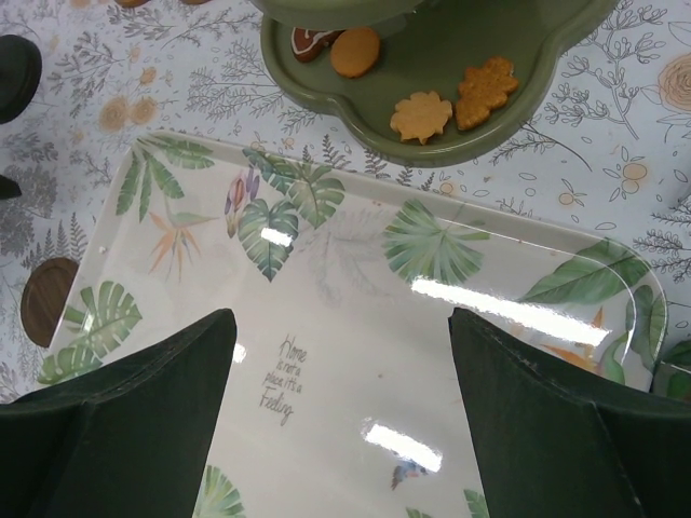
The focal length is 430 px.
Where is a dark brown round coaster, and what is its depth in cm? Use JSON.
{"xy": [49, 285], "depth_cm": 42.4}
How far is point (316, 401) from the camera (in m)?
0.306
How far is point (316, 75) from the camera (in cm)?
35.3
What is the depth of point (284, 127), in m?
0.362
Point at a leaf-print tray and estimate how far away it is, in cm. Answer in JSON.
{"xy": [341, 270], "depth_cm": 31.7}
